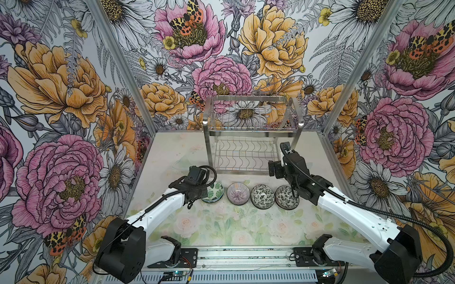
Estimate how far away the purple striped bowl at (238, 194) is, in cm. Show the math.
True span ≈ 11.7 cm
Endpoints: (229, 185), (247, 202)
Apparent span = √((247 - 229)² + (202 - 185)²) = 25 px
Focal length ≈ 180 px
Depth = focal length · true span / apparent span = 180 · 11.7 / 25 = 84.2 cm
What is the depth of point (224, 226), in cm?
83.7
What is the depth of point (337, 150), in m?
1.163
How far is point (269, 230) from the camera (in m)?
0.829
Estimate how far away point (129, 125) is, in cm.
97.9
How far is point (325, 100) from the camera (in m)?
1.103
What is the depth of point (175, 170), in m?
1.026
